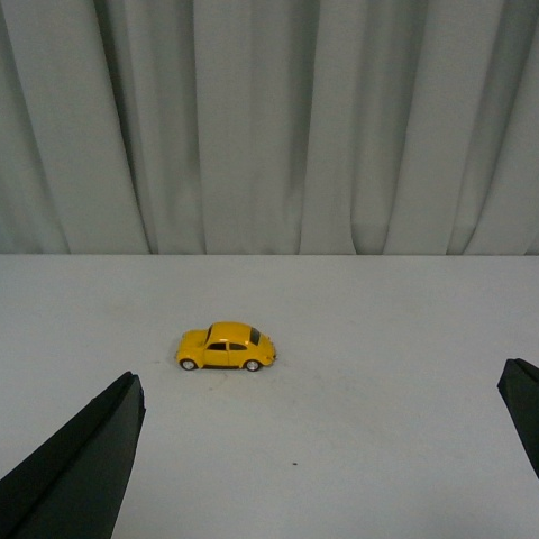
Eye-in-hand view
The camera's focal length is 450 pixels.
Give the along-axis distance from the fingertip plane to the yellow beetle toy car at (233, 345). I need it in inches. 10.6 inches
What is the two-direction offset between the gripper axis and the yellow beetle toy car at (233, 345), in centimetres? left: 4.2 centimetres, then down: 20.9 centimetres
